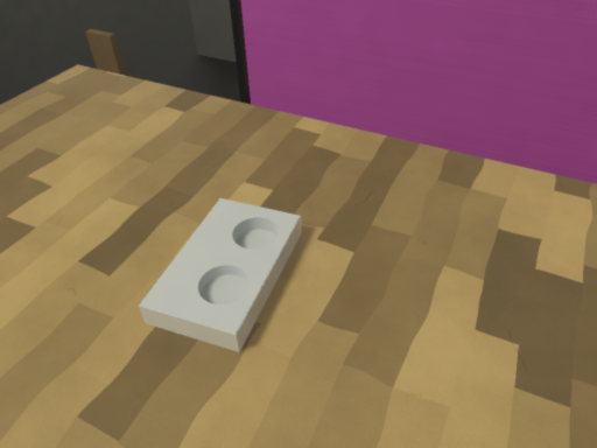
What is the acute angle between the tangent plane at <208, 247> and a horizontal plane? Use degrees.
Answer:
0
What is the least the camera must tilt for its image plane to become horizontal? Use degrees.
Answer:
48
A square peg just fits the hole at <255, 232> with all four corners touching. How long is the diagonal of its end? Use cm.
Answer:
2.7
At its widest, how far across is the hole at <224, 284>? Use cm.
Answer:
2.7
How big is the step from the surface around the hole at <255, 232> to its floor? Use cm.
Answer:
1.0
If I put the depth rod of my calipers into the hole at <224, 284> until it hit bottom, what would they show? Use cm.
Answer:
0.8
